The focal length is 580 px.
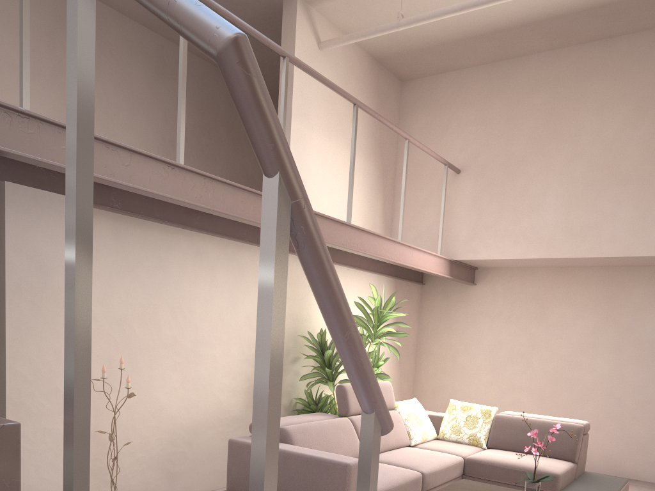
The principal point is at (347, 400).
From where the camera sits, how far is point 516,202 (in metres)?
6.02

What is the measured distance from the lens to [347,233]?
185 inches

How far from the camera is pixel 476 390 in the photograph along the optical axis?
7098 millimetres

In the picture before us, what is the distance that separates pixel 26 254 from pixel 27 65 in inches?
38.1

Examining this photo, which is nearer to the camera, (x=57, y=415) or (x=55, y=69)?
(x=57, y=415)

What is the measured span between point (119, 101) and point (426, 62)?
317cm

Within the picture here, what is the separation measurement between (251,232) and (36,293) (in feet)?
6.51

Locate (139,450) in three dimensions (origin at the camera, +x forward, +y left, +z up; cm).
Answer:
(413, 148, -36)

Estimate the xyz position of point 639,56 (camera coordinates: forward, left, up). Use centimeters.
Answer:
(532, -269, 315)

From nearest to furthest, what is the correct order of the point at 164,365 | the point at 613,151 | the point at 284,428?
the point at 284,428 < the point at 164,365 < the point at 613,151

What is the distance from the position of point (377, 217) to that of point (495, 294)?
1.67 metres

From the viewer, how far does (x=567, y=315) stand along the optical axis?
646 cm

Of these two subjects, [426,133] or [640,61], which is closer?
[640,61]

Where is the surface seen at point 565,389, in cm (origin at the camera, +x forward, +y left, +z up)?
(651, -245, 12)

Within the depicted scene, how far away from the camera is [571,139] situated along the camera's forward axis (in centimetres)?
569

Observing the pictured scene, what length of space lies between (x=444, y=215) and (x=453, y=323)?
1.50 metres

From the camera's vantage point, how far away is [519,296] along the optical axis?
22.1 feet

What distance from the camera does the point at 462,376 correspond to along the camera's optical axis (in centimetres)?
719

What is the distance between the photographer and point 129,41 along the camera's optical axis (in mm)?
5661

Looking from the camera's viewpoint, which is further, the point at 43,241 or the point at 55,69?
the point at 55,69

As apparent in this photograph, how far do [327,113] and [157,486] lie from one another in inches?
151

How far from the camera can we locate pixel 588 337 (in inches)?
250

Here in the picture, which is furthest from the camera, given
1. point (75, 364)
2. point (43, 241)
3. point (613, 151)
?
point (613, 151)
